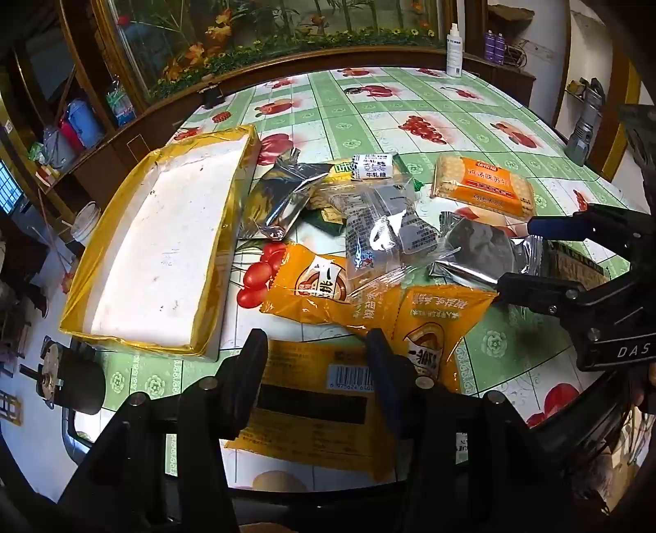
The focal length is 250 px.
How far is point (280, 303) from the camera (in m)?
0.164
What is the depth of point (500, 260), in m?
0.142
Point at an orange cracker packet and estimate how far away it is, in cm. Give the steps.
Position in the image: (308, 287)
Edges: (275, 276), (396, 312)
Size in pixels = √((396 − 275)² + (312 − 276)²) = 126 px
Physical size ≈ 8.4 cm
Distance from the camera = focal length × physical size ÷ size in pixels = 250 × 8.4 ÷ 126 = 16.7 cm
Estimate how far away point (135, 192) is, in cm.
28.6
